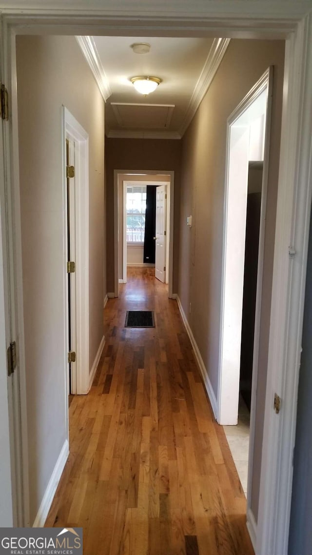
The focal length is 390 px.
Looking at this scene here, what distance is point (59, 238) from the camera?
210 cm

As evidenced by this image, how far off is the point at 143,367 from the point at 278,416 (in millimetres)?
2683

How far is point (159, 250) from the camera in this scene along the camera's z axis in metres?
8.32

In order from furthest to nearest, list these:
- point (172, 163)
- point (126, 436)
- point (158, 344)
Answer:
1. point (172, 163)
2. point (158, 344)
3. point (126, 436)

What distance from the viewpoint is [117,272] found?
668 cm

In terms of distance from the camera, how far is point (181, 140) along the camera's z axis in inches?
242

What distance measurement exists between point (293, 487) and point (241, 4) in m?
1.43

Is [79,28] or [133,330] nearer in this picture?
[79,28]

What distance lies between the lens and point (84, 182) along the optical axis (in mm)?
2963

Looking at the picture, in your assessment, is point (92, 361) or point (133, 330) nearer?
point (92, 361)

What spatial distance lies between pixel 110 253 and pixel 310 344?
5.62m

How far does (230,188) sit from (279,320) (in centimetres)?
152

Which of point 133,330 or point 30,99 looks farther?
point 133,330

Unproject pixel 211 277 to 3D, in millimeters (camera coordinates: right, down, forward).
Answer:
(455, -2, 3197)

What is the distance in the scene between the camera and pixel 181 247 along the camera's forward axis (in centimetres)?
612

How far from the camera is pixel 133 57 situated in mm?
3150

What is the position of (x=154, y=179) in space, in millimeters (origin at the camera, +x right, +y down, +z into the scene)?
(-38, -2174, 8641)

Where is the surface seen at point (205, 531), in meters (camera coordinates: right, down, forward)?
(0.23, 1.21, 1.84)

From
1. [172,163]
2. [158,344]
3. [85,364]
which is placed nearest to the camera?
[85,364]

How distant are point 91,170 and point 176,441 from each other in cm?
223

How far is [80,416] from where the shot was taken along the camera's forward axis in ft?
9.42

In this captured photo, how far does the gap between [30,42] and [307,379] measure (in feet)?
5.33

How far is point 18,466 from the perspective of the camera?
129 cm
